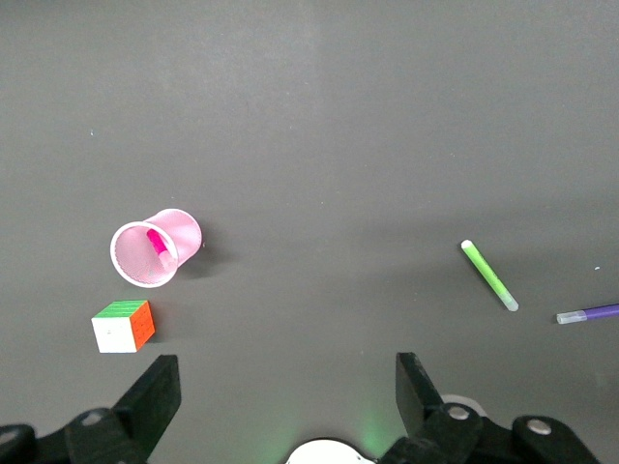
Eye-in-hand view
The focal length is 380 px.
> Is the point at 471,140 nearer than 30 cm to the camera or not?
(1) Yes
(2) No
2
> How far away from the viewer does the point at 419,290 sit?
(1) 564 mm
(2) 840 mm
1
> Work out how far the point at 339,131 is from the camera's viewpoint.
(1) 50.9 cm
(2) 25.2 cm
1
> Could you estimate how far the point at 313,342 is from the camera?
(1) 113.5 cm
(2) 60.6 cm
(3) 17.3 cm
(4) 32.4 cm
2
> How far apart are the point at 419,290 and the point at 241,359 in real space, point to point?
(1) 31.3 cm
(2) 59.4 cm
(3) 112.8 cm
1
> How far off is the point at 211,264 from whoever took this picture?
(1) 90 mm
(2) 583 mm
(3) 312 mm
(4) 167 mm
2
